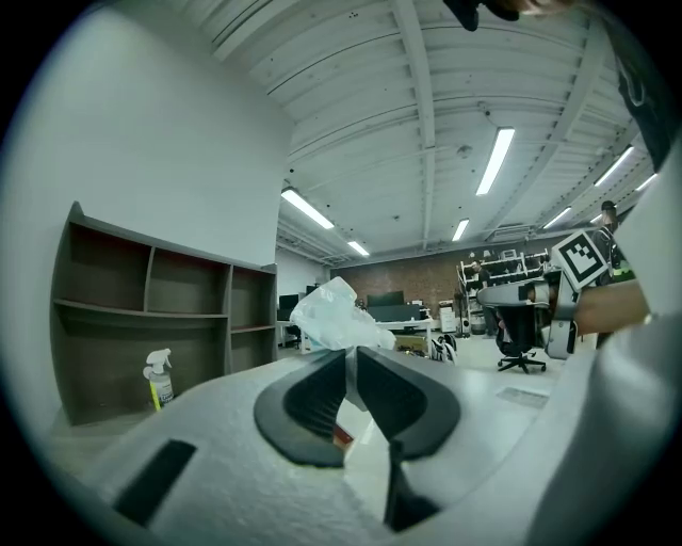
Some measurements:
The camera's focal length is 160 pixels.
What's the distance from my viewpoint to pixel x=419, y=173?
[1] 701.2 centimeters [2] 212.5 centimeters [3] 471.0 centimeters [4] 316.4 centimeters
2
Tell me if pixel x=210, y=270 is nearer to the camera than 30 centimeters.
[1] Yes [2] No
2
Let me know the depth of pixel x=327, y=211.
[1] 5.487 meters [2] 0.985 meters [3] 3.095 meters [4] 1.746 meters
3
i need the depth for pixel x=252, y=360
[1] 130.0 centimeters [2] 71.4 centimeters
2
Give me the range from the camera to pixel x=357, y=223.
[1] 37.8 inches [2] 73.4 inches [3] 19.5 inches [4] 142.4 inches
4
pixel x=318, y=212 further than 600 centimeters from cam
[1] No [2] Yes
1
